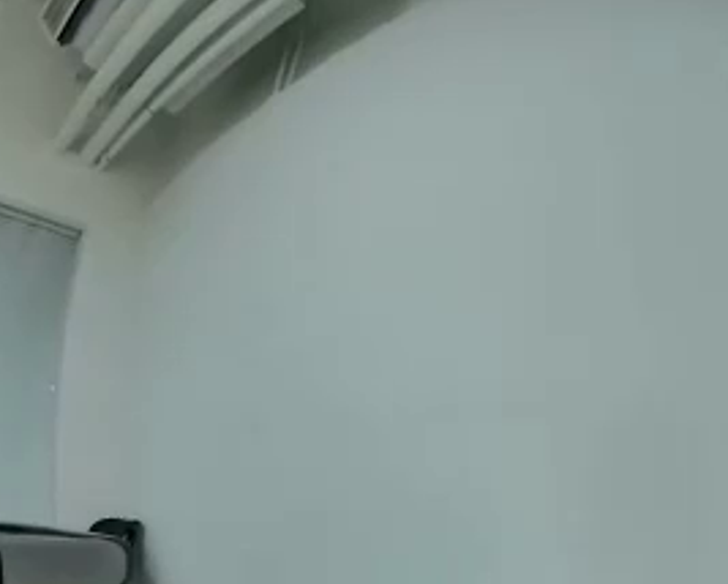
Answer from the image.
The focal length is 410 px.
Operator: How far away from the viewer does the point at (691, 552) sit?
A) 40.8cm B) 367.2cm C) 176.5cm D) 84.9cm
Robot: A) 40.8cm
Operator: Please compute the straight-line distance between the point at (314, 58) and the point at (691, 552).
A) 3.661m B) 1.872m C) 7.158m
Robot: B) 1.872m
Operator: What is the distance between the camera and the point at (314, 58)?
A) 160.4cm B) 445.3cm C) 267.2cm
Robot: A) 160.4cm
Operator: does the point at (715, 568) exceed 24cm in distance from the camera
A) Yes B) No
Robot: A) Yes
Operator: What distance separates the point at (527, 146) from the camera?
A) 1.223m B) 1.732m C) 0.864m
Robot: C) 0.864m
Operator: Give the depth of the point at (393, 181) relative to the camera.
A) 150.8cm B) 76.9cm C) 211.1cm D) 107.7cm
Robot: D) 107.7cm
